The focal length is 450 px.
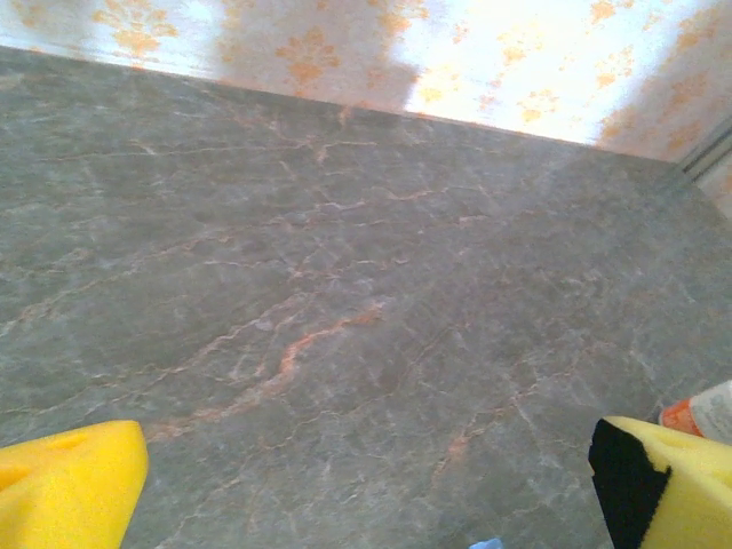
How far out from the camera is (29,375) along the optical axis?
0.214 m

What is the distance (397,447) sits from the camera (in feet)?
0.842

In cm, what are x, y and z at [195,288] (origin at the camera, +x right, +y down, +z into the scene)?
(-10.1, 0.8, 27.4)

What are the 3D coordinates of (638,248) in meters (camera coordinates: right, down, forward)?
(0.304, -0.029, 0.487)

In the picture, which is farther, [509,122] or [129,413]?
[509,122]

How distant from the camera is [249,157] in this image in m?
0.361

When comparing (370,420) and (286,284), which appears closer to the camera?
(370,420)

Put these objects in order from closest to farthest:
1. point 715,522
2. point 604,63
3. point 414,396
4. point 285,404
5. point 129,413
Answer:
1. point 715,522
2. point 129,413
3. point 285,404
4. point 414,396
5. point 604,63

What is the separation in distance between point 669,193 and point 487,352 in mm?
463

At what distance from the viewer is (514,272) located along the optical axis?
388mm

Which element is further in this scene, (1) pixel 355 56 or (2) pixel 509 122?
(2) pixel 509 122

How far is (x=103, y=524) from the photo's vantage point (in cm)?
8.1

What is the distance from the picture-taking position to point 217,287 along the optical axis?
279 millimetres

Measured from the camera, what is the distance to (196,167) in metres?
0.334

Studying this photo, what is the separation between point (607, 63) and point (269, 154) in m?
0.411

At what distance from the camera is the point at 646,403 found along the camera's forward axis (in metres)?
0.347

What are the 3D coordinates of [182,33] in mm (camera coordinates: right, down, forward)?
(-147, -200, 369)

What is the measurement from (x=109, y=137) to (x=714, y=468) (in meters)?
0.369

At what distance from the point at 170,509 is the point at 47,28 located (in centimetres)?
36.1

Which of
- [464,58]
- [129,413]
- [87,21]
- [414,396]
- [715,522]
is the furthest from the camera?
[464,58]

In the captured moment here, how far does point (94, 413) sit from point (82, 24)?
0.999 ft

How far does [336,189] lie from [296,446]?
212 millimetres

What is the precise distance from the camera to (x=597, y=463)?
0.092 meters
